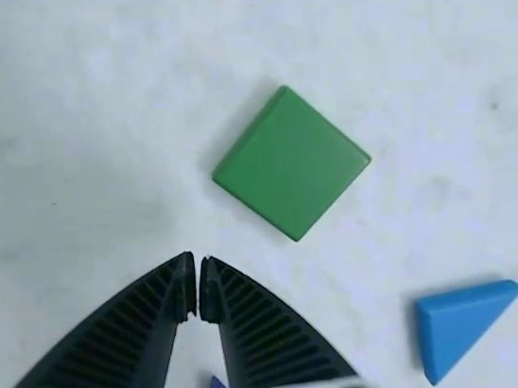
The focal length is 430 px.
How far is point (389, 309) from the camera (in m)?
0.159
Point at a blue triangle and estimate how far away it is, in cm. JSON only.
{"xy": [462, 324], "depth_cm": 15.4}
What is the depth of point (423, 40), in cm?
13.1
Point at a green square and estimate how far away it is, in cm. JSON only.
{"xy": [291, 164], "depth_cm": 13.5}
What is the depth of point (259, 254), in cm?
15.4
